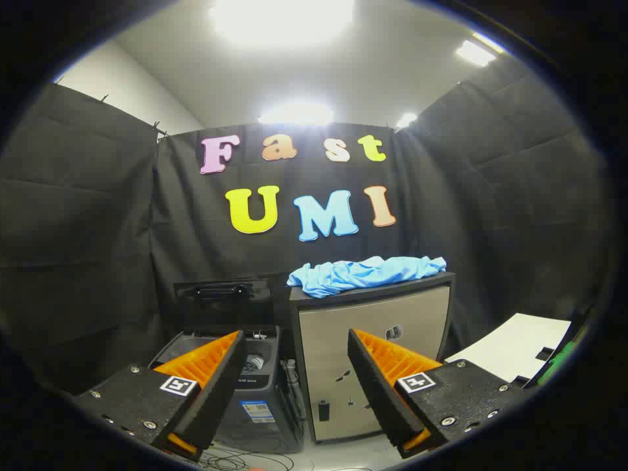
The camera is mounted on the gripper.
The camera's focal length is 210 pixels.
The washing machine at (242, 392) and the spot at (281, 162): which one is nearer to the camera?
washing machine at (242, 392)
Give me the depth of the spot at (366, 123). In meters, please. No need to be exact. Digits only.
1.52
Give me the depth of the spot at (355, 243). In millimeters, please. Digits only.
1236
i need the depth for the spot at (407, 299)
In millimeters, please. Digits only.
436
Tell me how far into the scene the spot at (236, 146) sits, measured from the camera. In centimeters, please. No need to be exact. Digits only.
123
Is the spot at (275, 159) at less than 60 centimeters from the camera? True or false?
false
